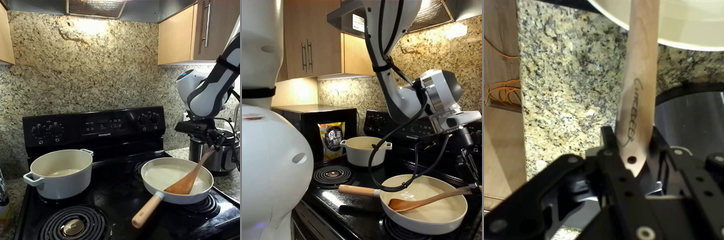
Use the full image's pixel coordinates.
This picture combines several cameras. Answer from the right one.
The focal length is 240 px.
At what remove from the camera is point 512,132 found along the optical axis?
1546 mm

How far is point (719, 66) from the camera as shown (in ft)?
1.204

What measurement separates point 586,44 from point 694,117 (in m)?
0.180

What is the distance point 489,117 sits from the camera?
159.6 centimetres

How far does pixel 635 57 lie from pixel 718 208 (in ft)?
0.312

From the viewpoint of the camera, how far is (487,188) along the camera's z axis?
49.30 inches

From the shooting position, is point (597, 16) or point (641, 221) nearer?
point (641, 221)

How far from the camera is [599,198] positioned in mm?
123

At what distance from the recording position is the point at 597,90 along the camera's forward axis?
1.378ft

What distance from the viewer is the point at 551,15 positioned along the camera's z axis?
0.328m

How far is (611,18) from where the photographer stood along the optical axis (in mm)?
198

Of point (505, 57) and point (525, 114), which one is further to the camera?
point (505, 57)

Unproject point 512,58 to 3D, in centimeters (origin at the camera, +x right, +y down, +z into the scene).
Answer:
(-55.4, -36.8, 144.2)

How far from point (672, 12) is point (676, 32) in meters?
0.021

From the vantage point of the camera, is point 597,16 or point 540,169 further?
point 540,169

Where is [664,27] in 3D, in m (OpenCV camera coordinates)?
(0.051, -0.079, 0.213)

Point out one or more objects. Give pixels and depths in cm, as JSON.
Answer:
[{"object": "cooking stick", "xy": [640, 76], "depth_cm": 14.7}]

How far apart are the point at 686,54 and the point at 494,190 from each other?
48.40 inches
